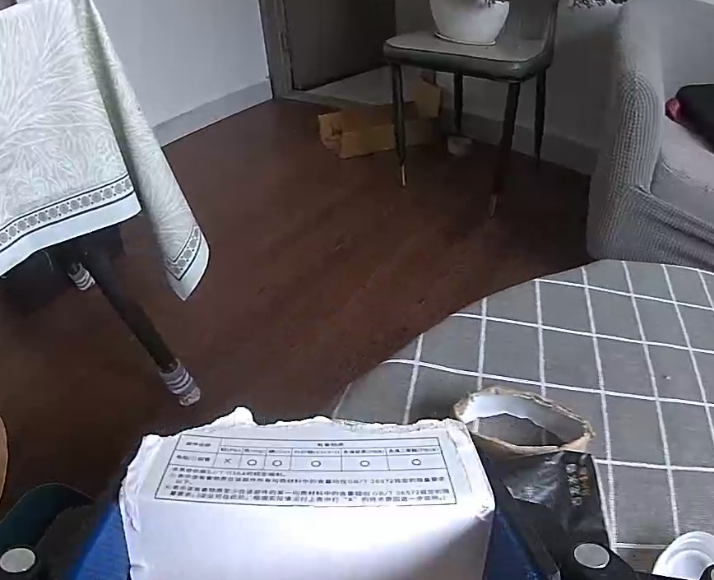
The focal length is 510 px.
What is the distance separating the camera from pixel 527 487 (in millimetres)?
169

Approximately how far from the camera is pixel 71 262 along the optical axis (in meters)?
1.12

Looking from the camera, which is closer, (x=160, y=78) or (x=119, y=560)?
(x=119, y=560)

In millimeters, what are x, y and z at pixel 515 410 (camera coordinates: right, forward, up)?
(73, 217, -53)

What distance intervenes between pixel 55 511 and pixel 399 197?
3.974 feet

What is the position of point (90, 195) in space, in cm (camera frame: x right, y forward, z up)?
(-29.9, 50.9, 11.2)

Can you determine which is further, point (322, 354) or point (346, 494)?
point (322, 354)

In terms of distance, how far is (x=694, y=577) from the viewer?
149mm

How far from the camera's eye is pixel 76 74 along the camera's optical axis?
1.470 ft

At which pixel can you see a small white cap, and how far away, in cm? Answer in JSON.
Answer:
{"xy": [690, 556], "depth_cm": 15.6}

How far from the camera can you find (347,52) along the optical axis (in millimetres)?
2473

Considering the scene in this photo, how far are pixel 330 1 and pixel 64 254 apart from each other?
1876mm

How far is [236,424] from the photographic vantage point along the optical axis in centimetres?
11.4

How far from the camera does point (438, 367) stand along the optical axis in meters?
0.25

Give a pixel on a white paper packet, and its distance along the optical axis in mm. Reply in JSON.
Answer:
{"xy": [312, 500], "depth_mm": 91}

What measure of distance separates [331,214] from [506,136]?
1.704 ft

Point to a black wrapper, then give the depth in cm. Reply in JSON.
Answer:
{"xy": [572, 483], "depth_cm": 17.0}

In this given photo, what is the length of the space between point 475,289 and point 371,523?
1055 millimetres

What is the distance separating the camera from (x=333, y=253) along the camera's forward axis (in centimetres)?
123.7

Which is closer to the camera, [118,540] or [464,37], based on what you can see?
[118,540]
